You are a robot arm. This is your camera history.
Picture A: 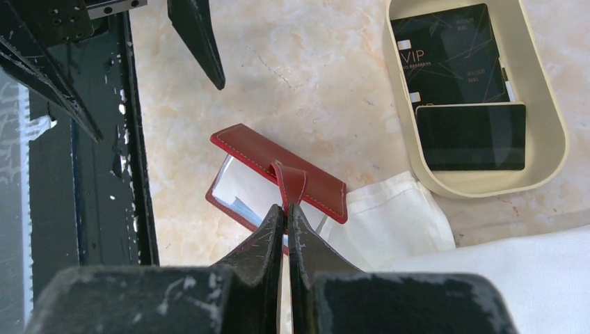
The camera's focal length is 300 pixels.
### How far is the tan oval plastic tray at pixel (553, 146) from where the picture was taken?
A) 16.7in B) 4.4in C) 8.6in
C) 8.6in

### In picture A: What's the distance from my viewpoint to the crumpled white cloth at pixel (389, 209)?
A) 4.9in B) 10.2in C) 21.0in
B) 10.2in

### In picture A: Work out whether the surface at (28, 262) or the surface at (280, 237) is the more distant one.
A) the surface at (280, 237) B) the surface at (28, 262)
B) the surface at (28, 262)

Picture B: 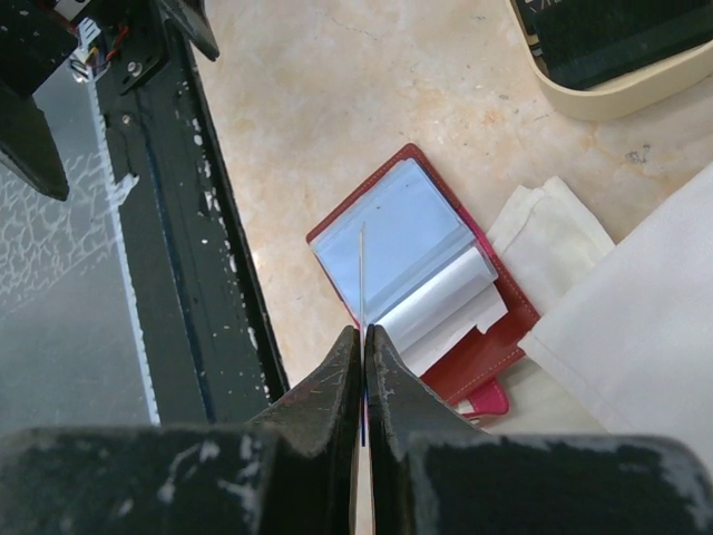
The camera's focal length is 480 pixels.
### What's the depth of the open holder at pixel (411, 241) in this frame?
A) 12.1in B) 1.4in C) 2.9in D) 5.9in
A) 12.1in

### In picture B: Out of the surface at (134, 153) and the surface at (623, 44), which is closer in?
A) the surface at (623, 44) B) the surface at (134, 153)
A) the surface at (623, 44)

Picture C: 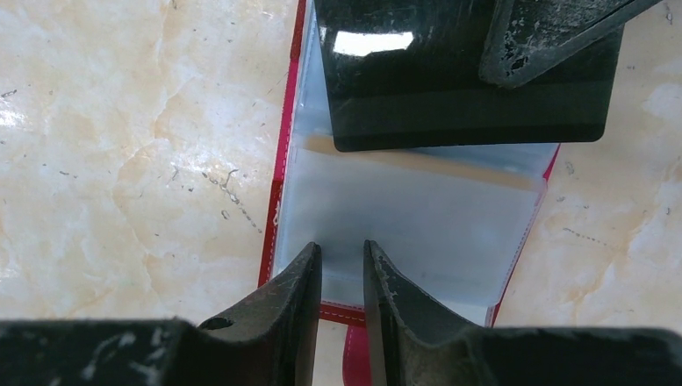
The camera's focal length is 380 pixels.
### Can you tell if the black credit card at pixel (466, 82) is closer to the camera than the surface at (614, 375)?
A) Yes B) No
B) No

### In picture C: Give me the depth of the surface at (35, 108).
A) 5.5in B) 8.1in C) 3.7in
A) 5.5in

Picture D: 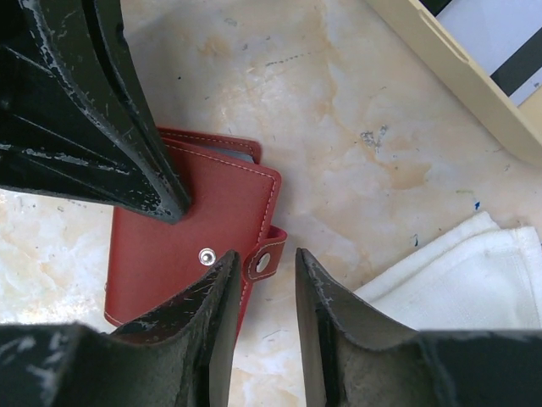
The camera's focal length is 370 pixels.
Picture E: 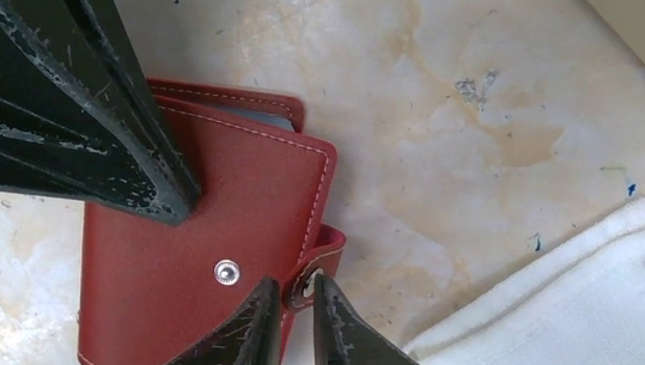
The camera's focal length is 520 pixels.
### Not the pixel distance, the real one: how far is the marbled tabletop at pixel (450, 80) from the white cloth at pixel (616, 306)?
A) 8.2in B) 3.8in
B) 3.8in

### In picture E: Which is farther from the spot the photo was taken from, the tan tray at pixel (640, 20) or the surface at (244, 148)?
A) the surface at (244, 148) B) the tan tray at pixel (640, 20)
A) the surface at (244, 148)

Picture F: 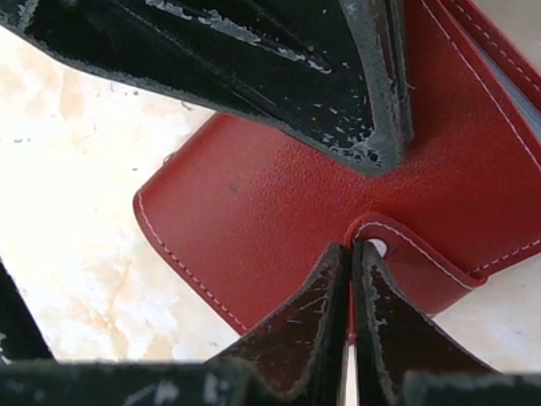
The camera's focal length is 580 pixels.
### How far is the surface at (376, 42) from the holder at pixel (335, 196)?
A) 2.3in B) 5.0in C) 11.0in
A) 2.3in

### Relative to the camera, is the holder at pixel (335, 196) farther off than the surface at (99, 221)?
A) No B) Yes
A) No

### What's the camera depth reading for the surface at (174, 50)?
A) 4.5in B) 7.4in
A) 4.5in

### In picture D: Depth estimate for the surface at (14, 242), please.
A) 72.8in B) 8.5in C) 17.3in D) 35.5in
B) 8.5in

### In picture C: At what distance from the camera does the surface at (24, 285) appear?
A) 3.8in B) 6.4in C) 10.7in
B) 6.4in

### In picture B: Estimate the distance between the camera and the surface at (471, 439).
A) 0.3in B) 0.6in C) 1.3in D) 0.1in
C) 1.3in

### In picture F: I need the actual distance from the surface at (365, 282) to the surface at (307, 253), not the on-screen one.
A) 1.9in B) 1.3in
A) 1.9in

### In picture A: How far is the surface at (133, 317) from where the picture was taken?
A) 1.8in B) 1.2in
B) 1.2in

